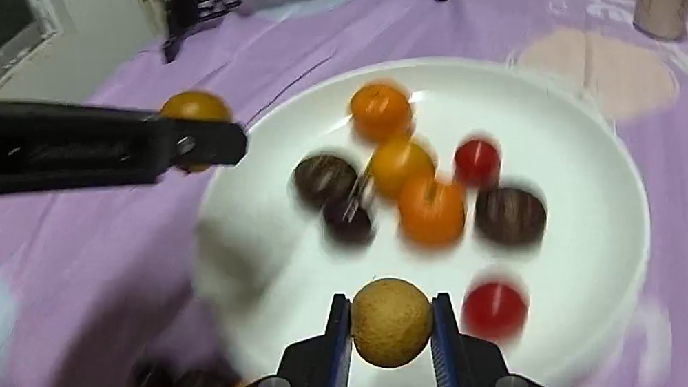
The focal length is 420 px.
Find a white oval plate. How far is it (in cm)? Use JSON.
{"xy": [268, 271], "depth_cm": 23.4}
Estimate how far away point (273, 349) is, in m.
0.190
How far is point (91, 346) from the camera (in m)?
0.213
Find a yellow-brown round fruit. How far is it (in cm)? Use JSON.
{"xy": [390, 311], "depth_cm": 11.0}
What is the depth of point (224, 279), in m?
0.215
